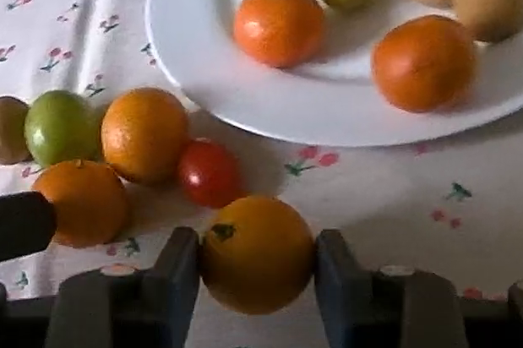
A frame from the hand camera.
Does `assert z(the orange @ (259,242)) >= z(the yellow fruit @ (146,120))` pass, with z the distance along the camera's optical axis?
No

If pixels are streamed from the bottom row upward, does the orange @ (259,242) arrive after the yellow fruit @ (146,120)?
No

